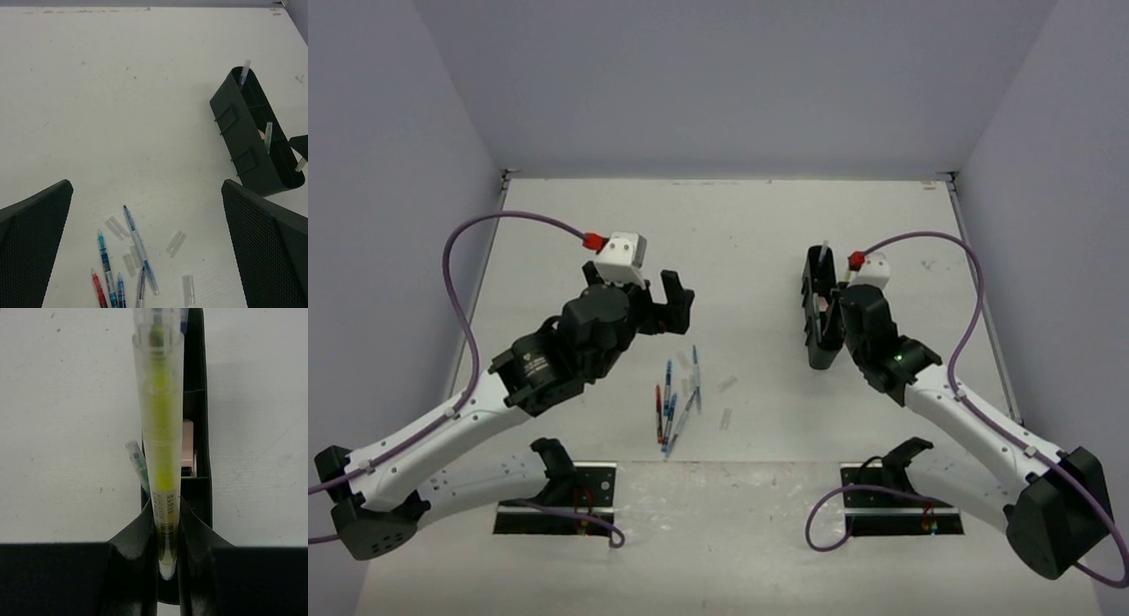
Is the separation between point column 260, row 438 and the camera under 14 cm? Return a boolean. false
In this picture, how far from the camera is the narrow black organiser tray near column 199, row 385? 20.3 cm
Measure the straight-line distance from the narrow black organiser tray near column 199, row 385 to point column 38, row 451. 22.6 cm
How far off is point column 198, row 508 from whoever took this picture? 18.9 cm
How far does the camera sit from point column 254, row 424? 27.6 cm
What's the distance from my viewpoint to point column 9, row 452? 33.5 cm
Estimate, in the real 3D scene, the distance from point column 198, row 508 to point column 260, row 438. 13.3 cm
